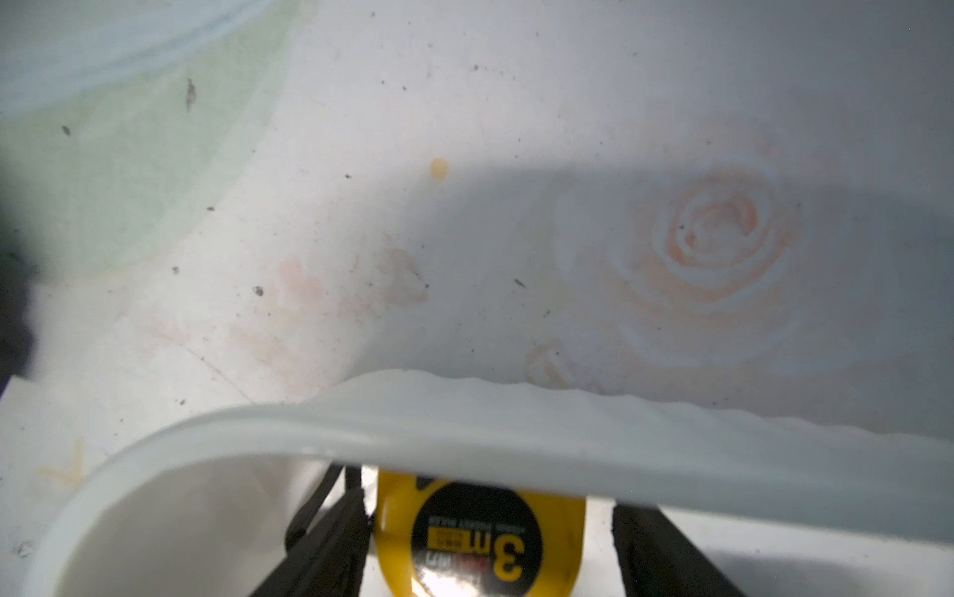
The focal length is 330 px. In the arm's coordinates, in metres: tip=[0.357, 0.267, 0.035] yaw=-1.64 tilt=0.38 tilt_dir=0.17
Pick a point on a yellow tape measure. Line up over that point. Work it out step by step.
Yellow tape measure: at (465, 540)
Going straight down, the gripper lands at: (480, 497)
Offset right in the picture ≈ -0.004 m
Offset up in the picture ≈ -0.005 m
Picture right, in the arm's axes = (cos(yaw), sin(yaw)) = (cos(-1.64), sin(-1.64)) = (-0.069, -0.998)
Picture up, in the arm's axes = (-sin(yaw), cos(yaw)) = (0.998, -0.069)
Move = offset right * picture right + offset up * picture up = -0.004 * (-0.069, -0.998) + (-0.005) * (0.998, -0.069) = (-0.005, 0.004) m
New position = tip + move = (0.357, 0.267) + (-0.005, 0.004) = (0.352, 0.271) m
Length of the move = sqrt((-0.005)^2 + 0.004^2) = 0.006 m
Lined up already (within 0.02 m)? 0.006 < 0.02, so yes
